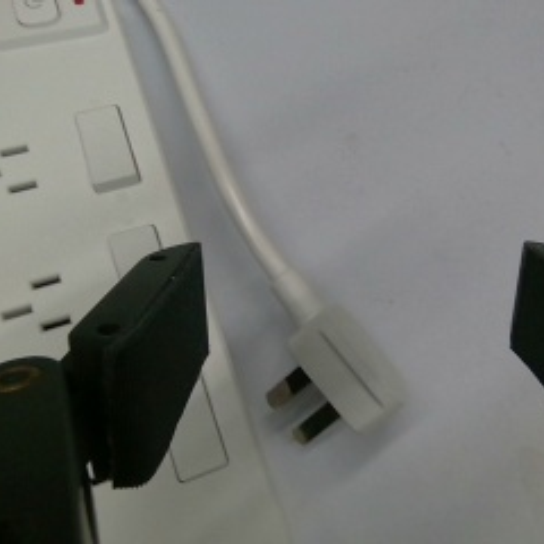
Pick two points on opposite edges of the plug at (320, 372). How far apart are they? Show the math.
Actual size ≈ 3.3 cm
Endpoints: (293, 338), (366, 430)
Size in pixels = √((366 − 293)² + (430 − 338)²) = 117 px
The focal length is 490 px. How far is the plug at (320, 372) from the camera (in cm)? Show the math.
Depth = focal length × actual size ÷ size in pixels = 490 × 3.3 ÷ 117 = 13.8 cm
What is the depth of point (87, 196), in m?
0.15
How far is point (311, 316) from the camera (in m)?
0.15
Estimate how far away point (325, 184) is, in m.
0.19
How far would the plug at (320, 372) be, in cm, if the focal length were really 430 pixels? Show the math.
Depth = focal length × actual size ÷ size in pixels = 430 × 3.3 ÷ 117 = 12.1 cm
